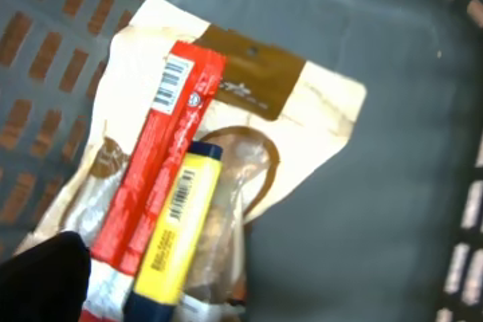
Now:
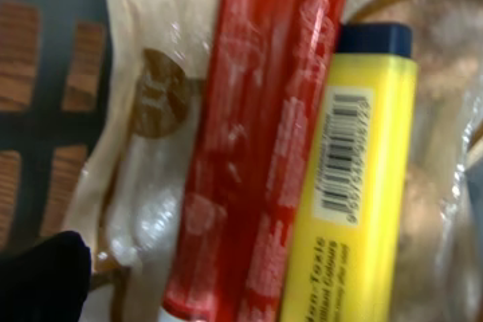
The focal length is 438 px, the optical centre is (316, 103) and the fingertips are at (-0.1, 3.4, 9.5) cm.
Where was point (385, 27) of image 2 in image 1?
[210, 146]
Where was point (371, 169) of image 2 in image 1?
[191, 202]
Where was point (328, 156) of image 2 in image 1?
[176, 195]
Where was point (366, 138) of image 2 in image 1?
[191, 189]
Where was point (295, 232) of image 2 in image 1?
[155, 225]
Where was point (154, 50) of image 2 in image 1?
[110, 138]
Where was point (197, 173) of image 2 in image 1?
[118, 195]
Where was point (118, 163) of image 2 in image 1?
[80, 187]
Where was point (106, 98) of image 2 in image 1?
[81, 156]
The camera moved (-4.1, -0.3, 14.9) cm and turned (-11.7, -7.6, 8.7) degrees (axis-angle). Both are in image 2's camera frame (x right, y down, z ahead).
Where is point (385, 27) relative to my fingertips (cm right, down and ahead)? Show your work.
Match in image 1: (210, 146)
Lens distortion: small
With the camera's turn undone = (210, 146) rotated by (11.7, 7.6, -8.7) degrees = (271, 67)
Disparity in x = 271 - 385 = -114 px
Pixels from centre = 271 - 316 = -45 px
Depth = (focal length * move right - pixels from centre * move ahead) / disparity = (438 * (-4.1) - (-45) * 14.9) / (-114) = (-1795.8 - (-670.5)) / (-114) = -1125.3 / (-114) = 9.9 cm
Right of the camera = (x - centre x) * depth / focal length = (385 - 316) * 9.9 / 438 = 1.6 cm
Down from the camera = (y - centre y) * depth / focal length = (27 - 103) * 9.9 / 438 = -1.7 cm
From the fingertips = (right, down, depth) - fingertips = (1.6, -1.7, 9.9) - (-0.1, 3.4, 9.5) = (1.7, -5.1, 0.4) cm
Is that point where the fingertips would close? no
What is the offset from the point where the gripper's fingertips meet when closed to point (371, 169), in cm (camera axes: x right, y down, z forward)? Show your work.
Match in image 1: (191, 202)
Lens distortion: small
With the camera's turn undone = (191, 202) rotated by (11.7, 7.6, -8.7) degrees = (263, 122)
Disparity in x = 263 - 371 = -108 px
Pixels from centre = 263 - 316 = -53 px
Depth = (focal length * move right - pixels from centre * move ahead) / disparity = (438 * (-4.1) - (-53) * 14.9) / (-108) = (-1795.8 - (-789.7)) / (-108) = -1006.1 / (-108) = 9.3 cm
Right of the camera = (x - centre x) * depth / focal length = (371 - 316) * 9.3 / 438 = 1.2 cm
Down from the camera = (y - centre y) * depth / focal length = (169 - 103) * 9.3 / 438 = 1.4 cm
From the fingertips = (right, down, depth) - fingertips = (1.2, 1.4, 9.3) - (-0.1, 3.4, 9.5) = (1.3, -2.0, -0.2) cm
Is that point where the fingertips would close? no
